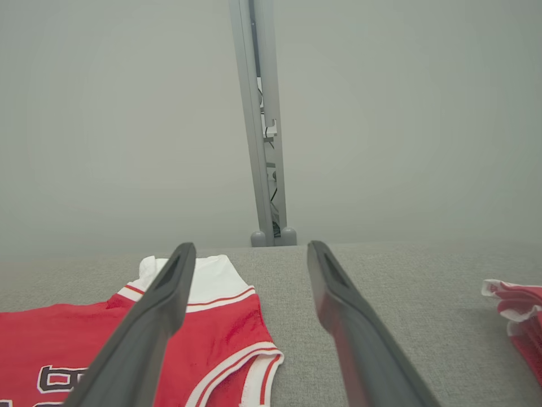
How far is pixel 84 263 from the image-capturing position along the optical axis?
0.42 metres

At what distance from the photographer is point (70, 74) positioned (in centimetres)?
57.9

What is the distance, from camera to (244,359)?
213mm

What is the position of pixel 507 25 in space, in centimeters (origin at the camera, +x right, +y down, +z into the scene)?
(42.1, -31.8, 53.1)

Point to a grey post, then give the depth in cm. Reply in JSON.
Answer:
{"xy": [256, 125], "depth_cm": 62.0}

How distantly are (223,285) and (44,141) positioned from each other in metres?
0.63

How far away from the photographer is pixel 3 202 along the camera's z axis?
0.68 meters

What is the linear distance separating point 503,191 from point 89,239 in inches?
40.07

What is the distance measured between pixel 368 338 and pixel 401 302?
247 mm

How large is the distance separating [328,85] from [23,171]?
0.76 meters

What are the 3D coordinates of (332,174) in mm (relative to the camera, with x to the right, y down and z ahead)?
(136, -63, 648)

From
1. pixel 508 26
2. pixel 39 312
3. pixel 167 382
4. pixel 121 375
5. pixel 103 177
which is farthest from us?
pixel 103 177

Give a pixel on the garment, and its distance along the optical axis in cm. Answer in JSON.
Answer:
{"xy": [0, 345], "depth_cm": 24.7}

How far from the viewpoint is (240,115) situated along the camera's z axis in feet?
2.00

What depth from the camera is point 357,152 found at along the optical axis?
62.8cm

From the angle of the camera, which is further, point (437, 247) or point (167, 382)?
point (437, 247)

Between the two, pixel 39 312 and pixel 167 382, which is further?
pixel 39 312

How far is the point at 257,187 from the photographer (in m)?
0.67

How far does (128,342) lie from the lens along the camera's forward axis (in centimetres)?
6.4
